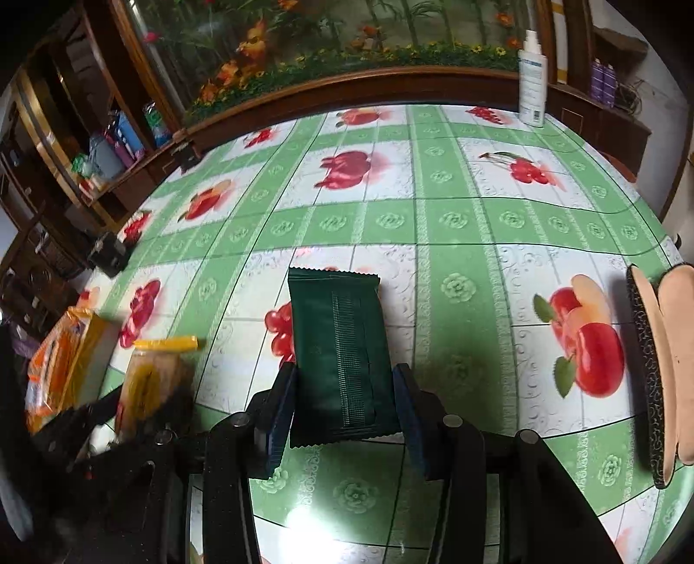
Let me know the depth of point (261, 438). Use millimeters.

70 mm.

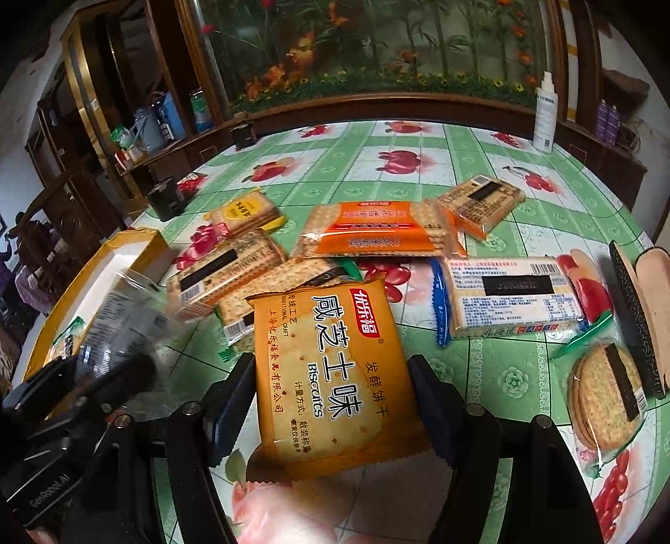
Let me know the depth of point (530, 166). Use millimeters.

279 mm.

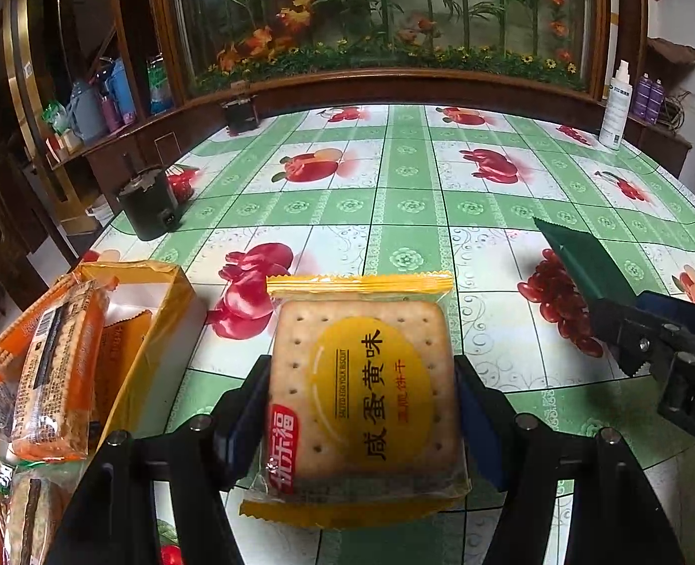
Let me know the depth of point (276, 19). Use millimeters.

826 mm.

